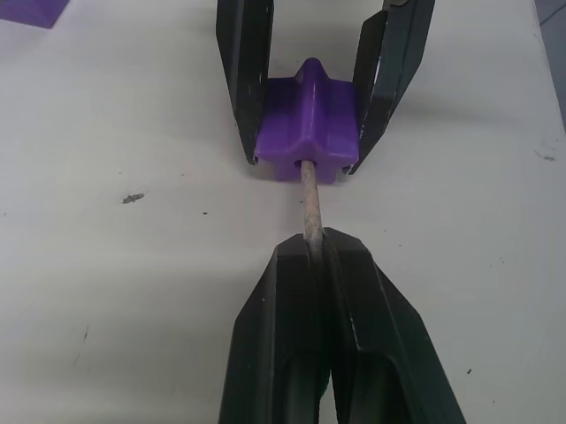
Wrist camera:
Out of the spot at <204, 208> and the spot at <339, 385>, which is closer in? spot at <339, 385>
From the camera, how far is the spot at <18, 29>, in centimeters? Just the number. 15.4
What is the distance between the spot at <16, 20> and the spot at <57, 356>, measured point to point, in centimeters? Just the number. 14.8
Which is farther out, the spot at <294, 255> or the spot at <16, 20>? spot at <16, 20>
